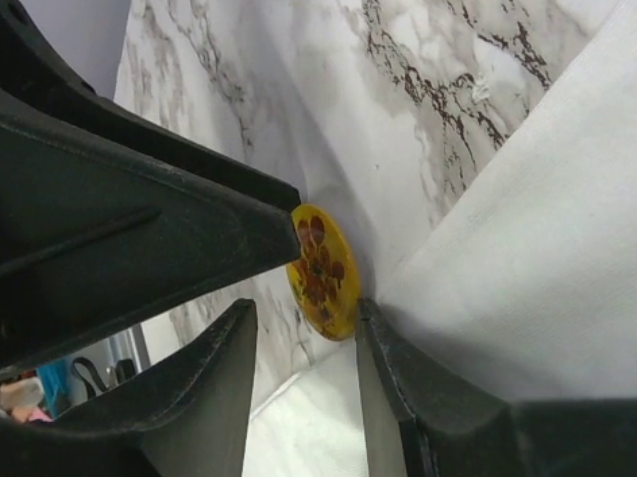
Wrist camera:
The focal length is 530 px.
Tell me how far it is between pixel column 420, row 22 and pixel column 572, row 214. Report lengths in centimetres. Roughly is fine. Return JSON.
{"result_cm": 6}

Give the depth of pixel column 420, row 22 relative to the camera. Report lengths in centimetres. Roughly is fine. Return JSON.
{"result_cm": 13}

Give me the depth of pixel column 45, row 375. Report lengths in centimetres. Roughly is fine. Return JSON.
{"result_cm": 80}

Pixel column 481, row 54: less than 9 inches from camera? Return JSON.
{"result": true}

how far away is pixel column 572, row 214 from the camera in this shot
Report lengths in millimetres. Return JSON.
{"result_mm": 97}

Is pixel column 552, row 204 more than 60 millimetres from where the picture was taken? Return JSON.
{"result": true}

